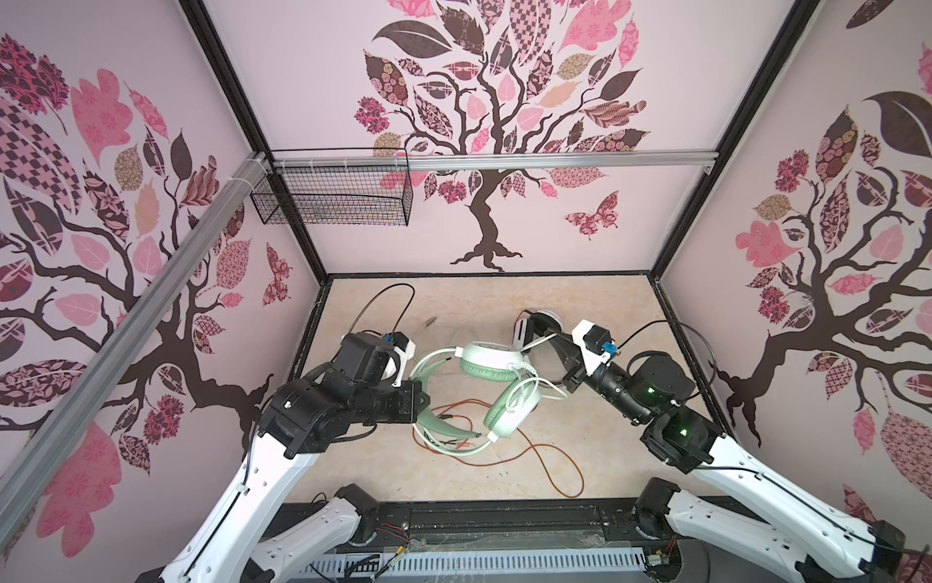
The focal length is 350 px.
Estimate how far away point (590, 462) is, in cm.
84.7
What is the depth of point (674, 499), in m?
0.646
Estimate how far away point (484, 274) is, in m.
1.257
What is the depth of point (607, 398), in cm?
56.2
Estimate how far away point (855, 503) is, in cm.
64.2
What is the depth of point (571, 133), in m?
0.912
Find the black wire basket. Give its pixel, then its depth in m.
(337, 187), 0.962 m
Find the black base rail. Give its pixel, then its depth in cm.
(400, 524), 75.2 cm
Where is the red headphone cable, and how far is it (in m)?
(533, 449), 0.862 m
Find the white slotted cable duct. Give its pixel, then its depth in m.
(473, 562), 0.718 m
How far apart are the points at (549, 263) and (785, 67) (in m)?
0.734
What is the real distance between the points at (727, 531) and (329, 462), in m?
0.802
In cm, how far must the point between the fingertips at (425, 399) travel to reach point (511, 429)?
19.7
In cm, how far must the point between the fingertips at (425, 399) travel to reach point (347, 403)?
22.0
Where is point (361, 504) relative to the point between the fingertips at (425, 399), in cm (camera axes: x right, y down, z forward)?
-11.8, 19.4, -0.3
